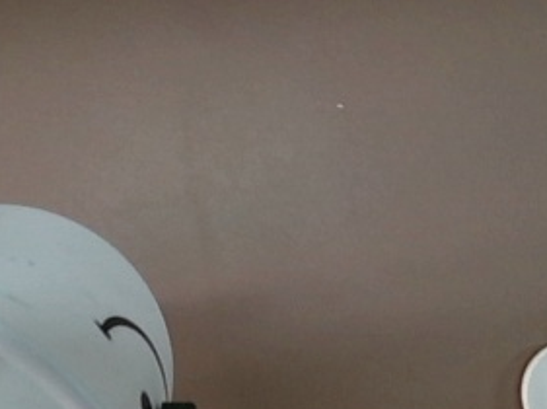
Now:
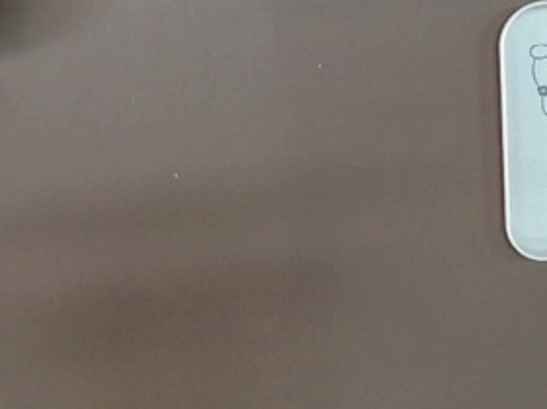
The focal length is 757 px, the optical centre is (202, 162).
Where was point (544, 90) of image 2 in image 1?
out of view
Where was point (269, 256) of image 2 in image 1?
out of view
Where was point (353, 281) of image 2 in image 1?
out of view
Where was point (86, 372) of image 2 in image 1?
out of view
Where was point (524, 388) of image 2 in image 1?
out of view
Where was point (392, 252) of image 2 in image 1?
out of view
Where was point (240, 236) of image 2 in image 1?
out of view
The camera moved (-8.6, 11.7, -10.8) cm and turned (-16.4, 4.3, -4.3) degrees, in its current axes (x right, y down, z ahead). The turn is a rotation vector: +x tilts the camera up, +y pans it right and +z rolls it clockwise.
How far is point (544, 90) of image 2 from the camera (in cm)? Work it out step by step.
Match in image 1: out of view, so can't triangulate
Estimated depth ~ 62.6 cm
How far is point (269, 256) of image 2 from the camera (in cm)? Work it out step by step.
Match in image 1: out of view, so can't triangulate
Estimated depth ~ 63.8 cm
